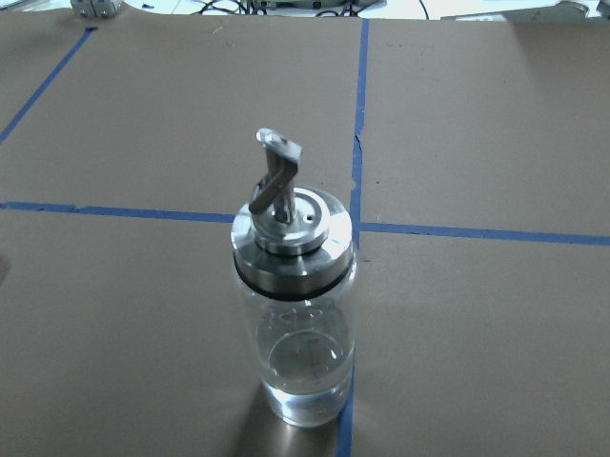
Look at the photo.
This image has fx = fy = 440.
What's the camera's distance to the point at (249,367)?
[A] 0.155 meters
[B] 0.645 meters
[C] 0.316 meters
C
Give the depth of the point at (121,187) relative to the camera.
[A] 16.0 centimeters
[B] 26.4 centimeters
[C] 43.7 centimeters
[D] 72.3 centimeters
C
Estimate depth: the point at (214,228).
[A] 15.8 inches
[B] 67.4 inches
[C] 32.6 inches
A
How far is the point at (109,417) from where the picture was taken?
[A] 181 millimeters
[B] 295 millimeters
B
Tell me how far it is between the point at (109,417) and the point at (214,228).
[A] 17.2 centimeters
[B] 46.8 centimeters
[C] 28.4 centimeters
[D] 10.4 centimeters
A
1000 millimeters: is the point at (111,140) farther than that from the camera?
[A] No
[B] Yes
A
